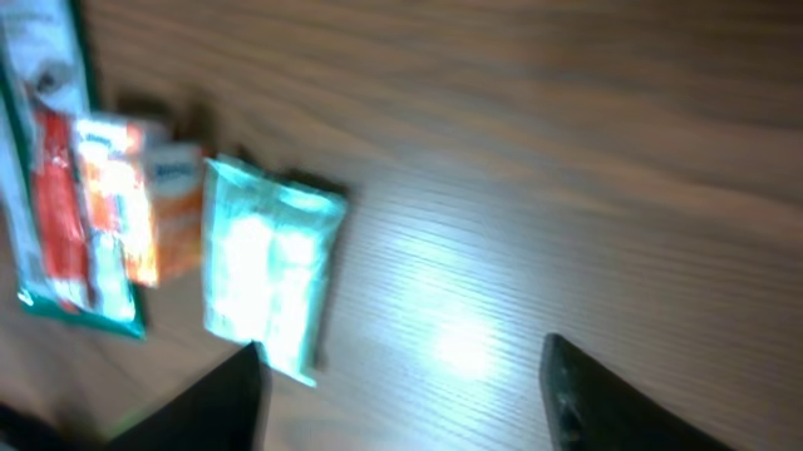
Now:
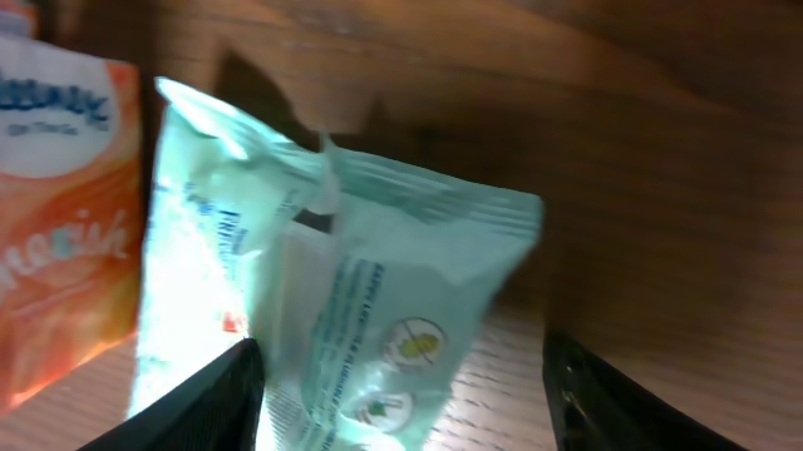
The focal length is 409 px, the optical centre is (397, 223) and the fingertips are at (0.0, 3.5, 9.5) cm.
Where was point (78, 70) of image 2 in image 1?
[183, 156]
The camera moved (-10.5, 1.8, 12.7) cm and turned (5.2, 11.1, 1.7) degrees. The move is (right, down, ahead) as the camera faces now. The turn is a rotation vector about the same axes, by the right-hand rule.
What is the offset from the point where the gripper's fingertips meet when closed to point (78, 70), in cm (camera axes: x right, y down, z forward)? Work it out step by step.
Match in image 1: (183, 156)
Lens distortion: small
Without the rotation = (183, 156) rotated by (-5.2, -11.1, -1.7) degrees = (71, 196)
Disparity in y = 196 - 70 = 126 px
Pixels from centre = 196 - 223 = -27 px
Depth = (focal length * move down - pixels from centre * move ahead) / disparity = (409 * 1.8 - (-27) * 12.7) / 126 = (736.2 - (-342.9)) / 126 = 1079.1 / 126 = 8.6 cm
Right of the camera = (x - centre x) * depth / focal length = (78 - 397) * 8.6 / 409 = -6.7 cm
Down from the camera = (y - centre y) * depth / focal length = (70 - 223) * 8.6 / 409 = -3.2 cm
Offset = (right, down, depth) - fingertips = (-6.7, -3.2, 8.6) - (0.0, 3.5, 9.5) = (-6.7, -6.7, -0.9) cm
Would closing now pinch that exact spot? no
